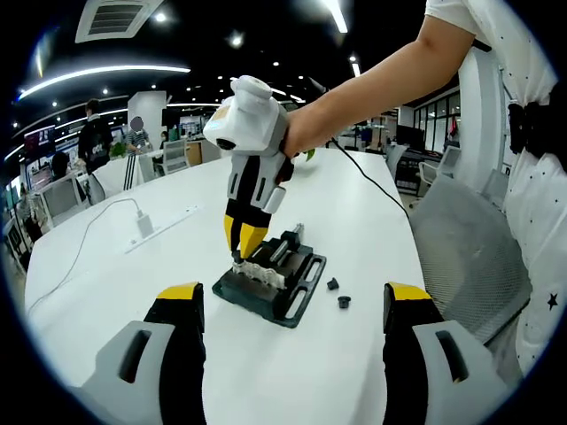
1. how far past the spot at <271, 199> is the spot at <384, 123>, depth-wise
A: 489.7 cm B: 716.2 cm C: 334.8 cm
A
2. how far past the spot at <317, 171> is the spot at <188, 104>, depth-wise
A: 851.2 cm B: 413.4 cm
B
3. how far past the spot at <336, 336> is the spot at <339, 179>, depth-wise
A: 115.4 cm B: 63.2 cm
B
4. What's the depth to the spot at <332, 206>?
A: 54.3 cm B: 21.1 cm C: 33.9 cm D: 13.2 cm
A
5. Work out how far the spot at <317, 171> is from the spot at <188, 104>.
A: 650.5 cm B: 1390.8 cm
A
